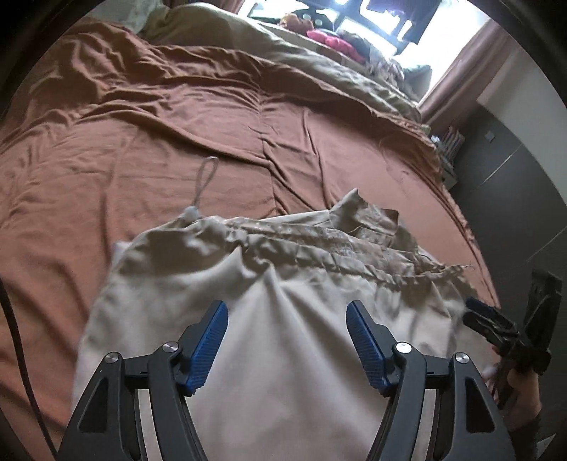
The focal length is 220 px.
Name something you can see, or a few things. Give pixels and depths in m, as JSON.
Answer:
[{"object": "beige jacket", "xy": [290, 305], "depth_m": 0.201}, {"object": "brown bedcover", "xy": [160, 149], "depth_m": 0.259}]

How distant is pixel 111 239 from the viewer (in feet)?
0.544

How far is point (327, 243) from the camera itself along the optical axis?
0.260 metres

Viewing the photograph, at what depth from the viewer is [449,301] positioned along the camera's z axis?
12.78 inches

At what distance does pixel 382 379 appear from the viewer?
62 mm

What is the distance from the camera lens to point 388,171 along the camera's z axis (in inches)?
21.02

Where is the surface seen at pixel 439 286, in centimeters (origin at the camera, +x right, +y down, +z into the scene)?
(29.5, 8.0, 33.2)

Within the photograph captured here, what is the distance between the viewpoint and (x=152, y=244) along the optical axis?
0.523ft

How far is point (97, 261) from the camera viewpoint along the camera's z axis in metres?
0.150

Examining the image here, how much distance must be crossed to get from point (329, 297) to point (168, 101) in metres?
0.463

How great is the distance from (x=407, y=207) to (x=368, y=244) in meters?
0.250

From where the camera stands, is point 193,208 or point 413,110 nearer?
point 193,208

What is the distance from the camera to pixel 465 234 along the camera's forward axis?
1.932ft

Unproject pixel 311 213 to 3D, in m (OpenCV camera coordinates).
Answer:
(0.035, -0.040, 0.278)

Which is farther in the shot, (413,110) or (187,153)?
(413,110)

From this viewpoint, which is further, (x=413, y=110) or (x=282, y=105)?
(x=413, y=110)

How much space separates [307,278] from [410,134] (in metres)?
0.795

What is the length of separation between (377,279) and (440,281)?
184mm
